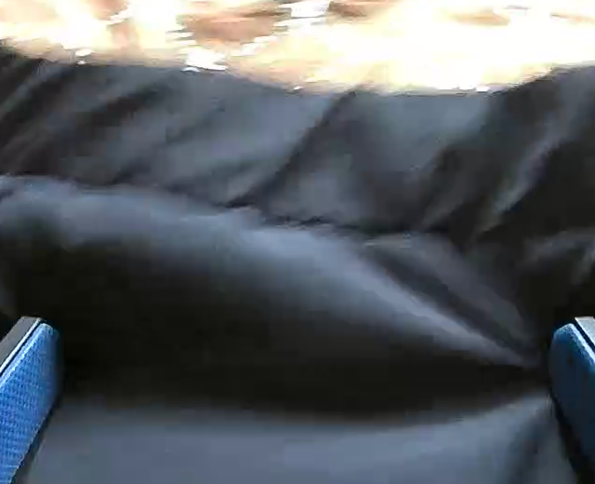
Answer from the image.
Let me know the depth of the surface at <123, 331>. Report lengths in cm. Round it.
13 centimeters
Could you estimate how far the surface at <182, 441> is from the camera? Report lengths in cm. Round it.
12 centimeters
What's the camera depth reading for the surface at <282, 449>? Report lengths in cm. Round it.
11 centimeters
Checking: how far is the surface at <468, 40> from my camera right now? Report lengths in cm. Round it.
29 centimeters
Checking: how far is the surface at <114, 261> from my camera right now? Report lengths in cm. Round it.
12 centimeters
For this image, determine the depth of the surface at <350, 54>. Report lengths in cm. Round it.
32 centimeters
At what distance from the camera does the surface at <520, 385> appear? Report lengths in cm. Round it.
12 centimeters
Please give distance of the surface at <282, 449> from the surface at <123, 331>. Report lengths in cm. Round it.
5 centimeters
